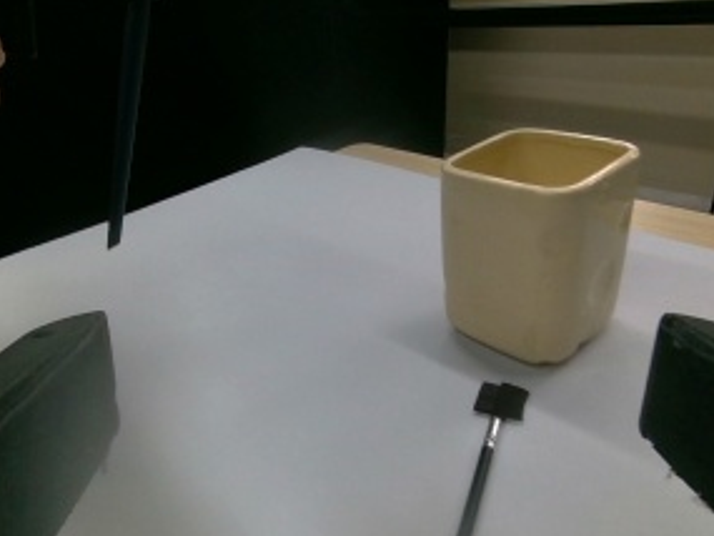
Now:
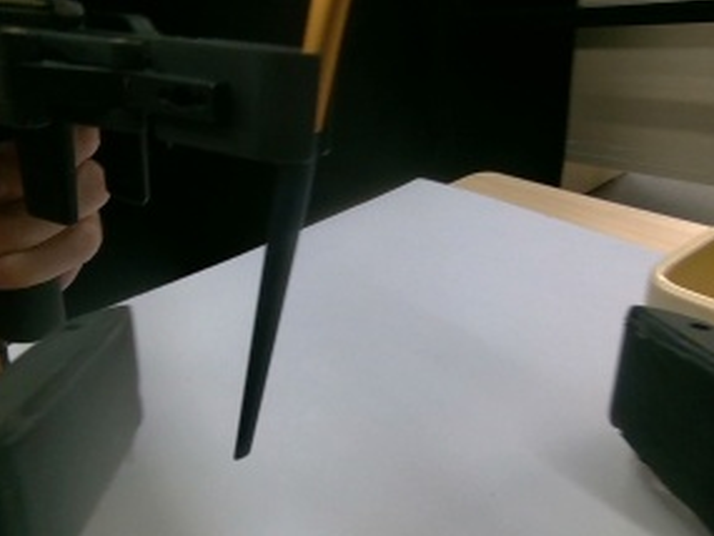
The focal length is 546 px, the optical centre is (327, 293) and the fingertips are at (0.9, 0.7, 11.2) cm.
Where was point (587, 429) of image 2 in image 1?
[426, 313]
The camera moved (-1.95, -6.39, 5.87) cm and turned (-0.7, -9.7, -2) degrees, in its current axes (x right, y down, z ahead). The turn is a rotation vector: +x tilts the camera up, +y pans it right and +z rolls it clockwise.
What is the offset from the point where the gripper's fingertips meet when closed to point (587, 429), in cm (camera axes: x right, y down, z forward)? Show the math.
Same point in image 1: (426, 313)
Lens distortion: small
Corrected for the turn = (426, 313) rotated by (0.7, 9.7, 2) degrees = (525, 312)
Disparity in y = 312 - 429 = -117 px
Pixels from centre = 312 - 293 = 19 px
Depth = (focal length * move down - pixels from centre * move ahead) / disparity = (546 * (-6.39) - 19 * 5.87) / (-117) = (-3488.94 - 111.53) / (-117) = -3600.47 / (-117) = 30.8 cm
Right of the camera = (x - centre x) * depth / focal length = (587 - 327) * 30.8 / 546 = 14.7 cm
Down from the camera = (y - centre y) * depth / focal length = (429 - 293) * 30.8 / 546 = 7.7 cm
Offset = (right, down, depth) - fingertips = (14.7, 7.7, 30.8) - (0.9, 0.7, 11.2) = (13.8, 7.0, 19.6) cm
Would closing now pinch that exact spot? no
